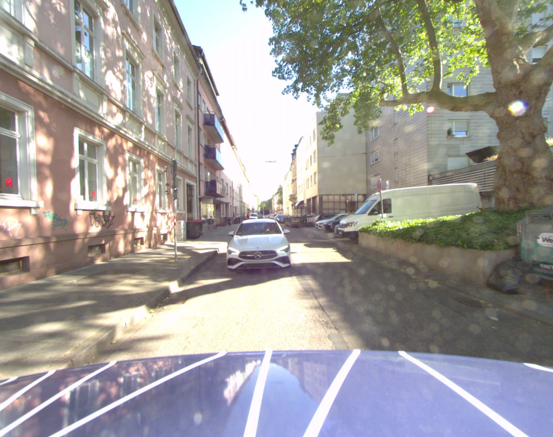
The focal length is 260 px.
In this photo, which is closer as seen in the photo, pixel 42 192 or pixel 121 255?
pixel 42 192

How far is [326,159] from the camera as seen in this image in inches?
1257

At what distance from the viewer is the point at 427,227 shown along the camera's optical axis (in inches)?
358

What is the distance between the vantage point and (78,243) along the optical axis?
648 centimetres

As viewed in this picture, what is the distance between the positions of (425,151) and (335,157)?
12434 mm

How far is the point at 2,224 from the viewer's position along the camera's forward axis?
467 centimetres

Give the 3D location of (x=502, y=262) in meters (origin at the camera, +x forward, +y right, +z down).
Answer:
(5.20, 4.41, 0.87)

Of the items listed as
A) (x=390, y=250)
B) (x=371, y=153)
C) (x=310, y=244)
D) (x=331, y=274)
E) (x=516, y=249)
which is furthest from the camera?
(x=371, y=153)

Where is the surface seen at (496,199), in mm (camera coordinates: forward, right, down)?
(8983, 7415, -627)

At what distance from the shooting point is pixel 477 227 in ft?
23.0

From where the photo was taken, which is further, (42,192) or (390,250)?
(390,250)

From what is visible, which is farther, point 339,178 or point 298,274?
point 339,178

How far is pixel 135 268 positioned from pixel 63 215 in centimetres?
225

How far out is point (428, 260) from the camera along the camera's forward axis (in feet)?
22.7

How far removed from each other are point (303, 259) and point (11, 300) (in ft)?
25.4

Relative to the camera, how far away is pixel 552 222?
4553 millimetres

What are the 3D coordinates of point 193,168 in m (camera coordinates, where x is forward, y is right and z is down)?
(17.56, -5.72, -3.39)

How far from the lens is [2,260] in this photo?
15.1ft

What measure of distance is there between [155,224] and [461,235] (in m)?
11.1

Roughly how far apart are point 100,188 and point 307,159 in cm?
3438

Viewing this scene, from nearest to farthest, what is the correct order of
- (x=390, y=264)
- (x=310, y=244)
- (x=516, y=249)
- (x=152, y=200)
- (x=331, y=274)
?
(x=516, y=249)
(x=331, y=274)
(x=390, y=264)
(x=152, y=200)
(x=310, y=244)

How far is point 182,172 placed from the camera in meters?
15.2

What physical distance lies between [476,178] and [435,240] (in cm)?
1250
